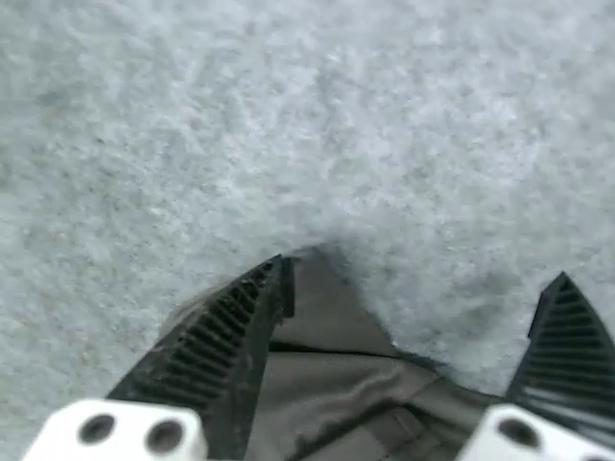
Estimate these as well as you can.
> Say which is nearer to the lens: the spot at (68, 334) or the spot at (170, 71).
Closer: the spot at (170, 71)
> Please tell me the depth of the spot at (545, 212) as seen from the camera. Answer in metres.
Around 0.129 m.
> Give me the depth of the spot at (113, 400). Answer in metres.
That's 0.081 m.
